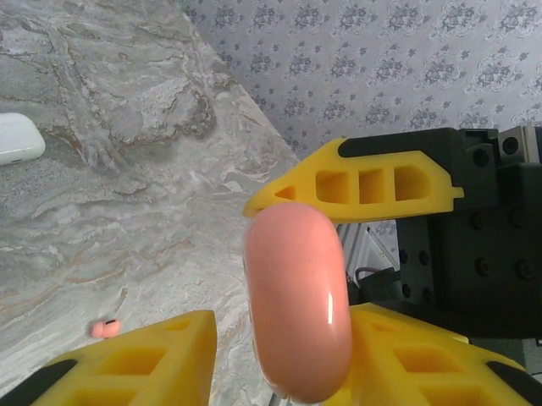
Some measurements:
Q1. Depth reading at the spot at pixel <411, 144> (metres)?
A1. about 0.102 m

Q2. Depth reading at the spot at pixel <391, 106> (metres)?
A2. about 0.649 m

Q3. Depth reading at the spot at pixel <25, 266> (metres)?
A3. about 0.261 m

